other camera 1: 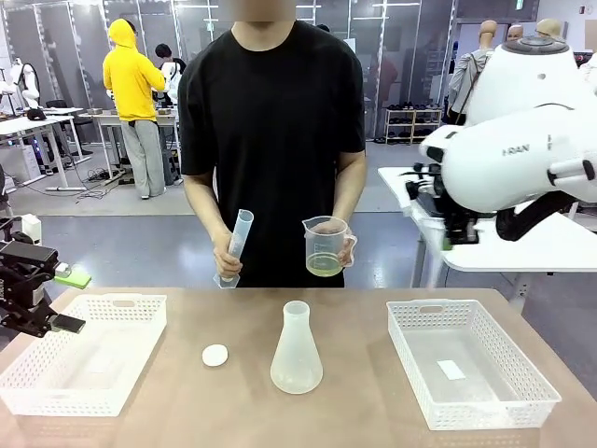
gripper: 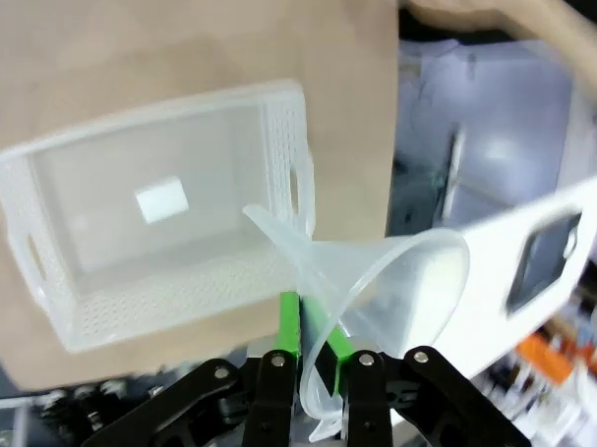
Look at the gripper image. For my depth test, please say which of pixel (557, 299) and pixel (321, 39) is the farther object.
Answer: pixel (557, 299)
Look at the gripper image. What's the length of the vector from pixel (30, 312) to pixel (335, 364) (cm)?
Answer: 40.8cm
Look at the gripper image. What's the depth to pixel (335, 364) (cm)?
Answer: 11.3cm
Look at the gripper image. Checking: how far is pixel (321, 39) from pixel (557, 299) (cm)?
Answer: 135.8cm
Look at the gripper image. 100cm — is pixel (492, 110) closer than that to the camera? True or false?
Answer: false
